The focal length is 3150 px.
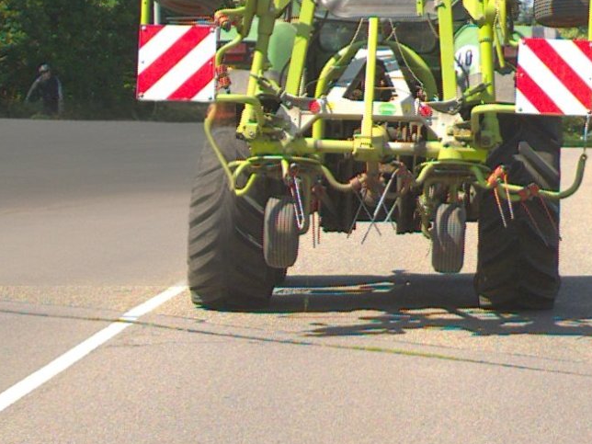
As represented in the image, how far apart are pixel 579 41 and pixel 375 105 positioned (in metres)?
1.83

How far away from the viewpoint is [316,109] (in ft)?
57.1

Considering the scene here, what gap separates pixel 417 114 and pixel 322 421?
4126mm

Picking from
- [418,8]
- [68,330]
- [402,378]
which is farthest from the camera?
[68,330]

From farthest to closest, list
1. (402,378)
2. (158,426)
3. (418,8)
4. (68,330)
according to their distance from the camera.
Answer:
(68,330) > (418,8) > (402,378) > (158,426)

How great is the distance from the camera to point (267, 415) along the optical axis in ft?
45.3

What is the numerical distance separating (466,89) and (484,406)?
11.3ft

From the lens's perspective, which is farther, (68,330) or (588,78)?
(68,330)

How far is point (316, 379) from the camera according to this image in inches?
609

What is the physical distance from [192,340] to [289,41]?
1737 millimetres

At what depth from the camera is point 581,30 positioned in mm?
18745

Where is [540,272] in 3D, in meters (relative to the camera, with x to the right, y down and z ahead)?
(1.47, 0.30, 18.83)

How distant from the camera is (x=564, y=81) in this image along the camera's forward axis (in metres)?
16.7

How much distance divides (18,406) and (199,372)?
182 cm

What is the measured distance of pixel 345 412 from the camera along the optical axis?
1391 centimetres

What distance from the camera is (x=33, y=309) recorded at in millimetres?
19894

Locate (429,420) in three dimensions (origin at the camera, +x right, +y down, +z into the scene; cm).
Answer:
(57, 85, 1355)

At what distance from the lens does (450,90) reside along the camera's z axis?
18.4 meters

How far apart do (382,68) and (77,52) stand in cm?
5566

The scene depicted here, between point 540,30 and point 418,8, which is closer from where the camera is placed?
point 418,8

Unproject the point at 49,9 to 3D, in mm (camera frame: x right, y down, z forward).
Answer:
(-5368, -4587, 68805)

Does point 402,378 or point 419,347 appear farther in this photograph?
point 419,347

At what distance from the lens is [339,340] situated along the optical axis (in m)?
17.6
